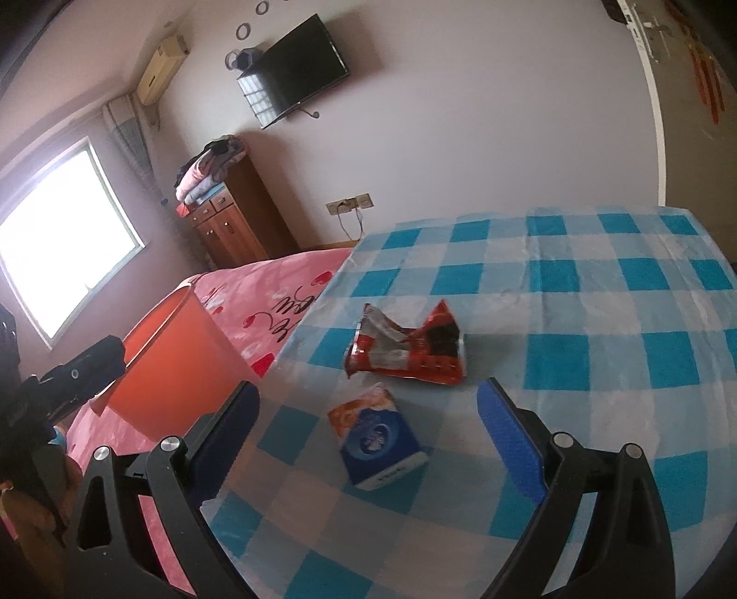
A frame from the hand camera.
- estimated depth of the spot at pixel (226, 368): 306 mm
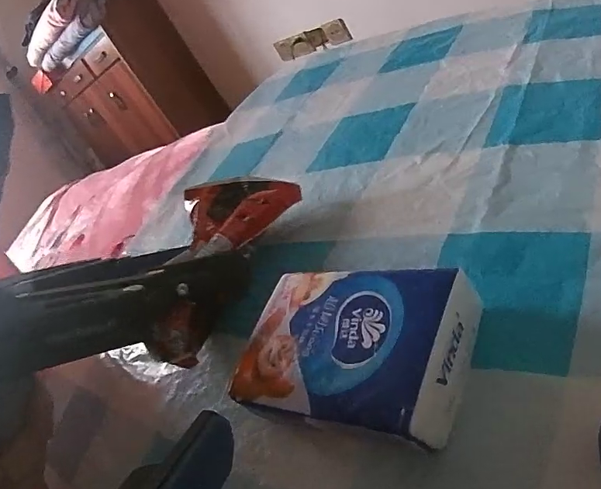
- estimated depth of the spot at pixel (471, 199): 185 mm
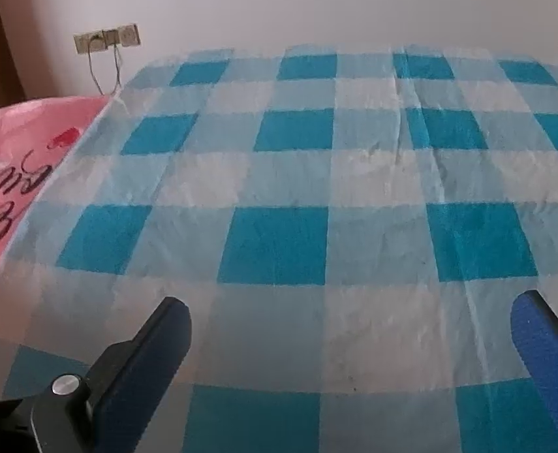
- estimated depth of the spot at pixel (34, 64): 1572 mm
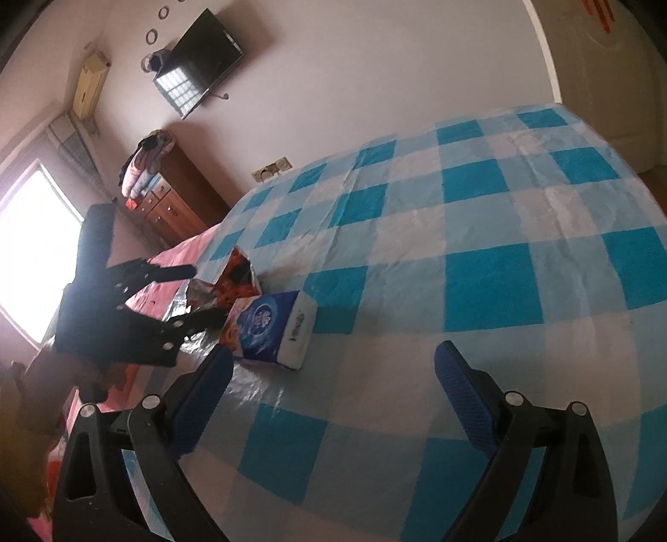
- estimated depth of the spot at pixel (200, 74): 1056 mm
